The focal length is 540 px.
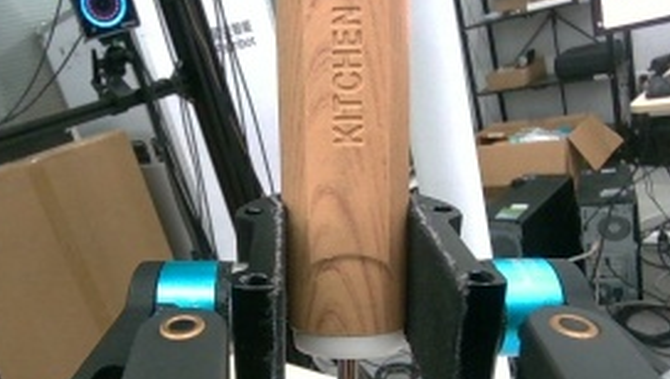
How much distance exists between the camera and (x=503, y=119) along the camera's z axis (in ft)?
9.770

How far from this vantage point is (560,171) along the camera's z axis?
7.528 feet

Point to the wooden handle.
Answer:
[346,111]

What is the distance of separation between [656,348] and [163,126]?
55.62 inches

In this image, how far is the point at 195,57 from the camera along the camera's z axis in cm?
131.7

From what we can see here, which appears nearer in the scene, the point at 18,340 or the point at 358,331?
the point at 358,331

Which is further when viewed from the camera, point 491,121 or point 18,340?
point 491,121

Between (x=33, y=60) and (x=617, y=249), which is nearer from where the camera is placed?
(x=617, y=249)

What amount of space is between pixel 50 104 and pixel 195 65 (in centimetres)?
142.1

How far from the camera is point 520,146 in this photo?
7.815 ft

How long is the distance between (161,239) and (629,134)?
2.108m

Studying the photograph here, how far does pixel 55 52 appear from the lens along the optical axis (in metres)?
2.385

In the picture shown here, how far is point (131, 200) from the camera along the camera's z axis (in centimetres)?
194.6

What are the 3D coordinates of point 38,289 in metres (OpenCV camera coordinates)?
(-0.993, 0.333, 1.690)

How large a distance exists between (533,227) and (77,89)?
194.0 cm

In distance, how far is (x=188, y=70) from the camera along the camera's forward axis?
1.326 meters

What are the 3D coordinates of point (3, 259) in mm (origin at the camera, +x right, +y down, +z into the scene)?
(-1069, 226, 1624)

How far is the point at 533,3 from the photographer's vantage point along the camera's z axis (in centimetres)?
259.4
